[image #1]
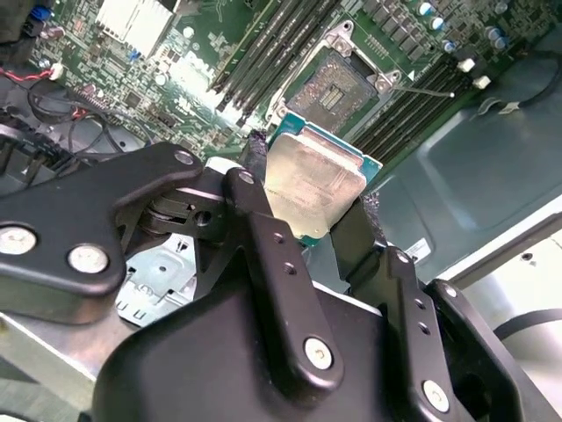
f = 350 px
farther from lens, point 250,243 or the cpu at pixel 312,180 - The cpu at pixel 312,180.
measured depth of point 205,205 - 4.0 inches.
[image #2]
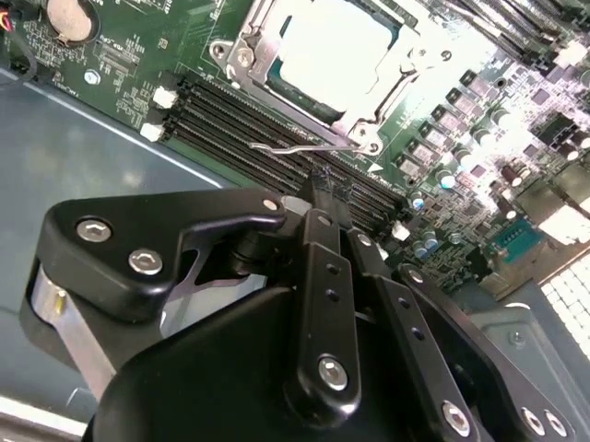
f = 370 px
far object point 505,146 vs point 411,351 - Point 505,146.
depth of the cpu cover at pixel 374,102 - 7.1 inches.
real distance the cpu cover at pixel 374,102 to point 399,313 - 4.9 inches.
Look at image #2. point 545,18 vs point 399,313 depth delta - 2.8 inches.
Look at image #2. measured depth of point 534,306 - 7.8 inches.
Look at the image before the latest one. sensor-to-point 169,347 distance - 2.2 inches.
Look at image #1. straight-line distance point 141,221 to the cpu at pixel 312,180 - 2.8 inches.
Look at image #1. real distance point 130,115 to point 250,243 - 11.0 inches.
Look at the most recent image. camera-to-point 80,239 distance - 2.7 inches.
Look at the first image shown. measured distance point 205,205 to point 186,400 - 2.3 inches.
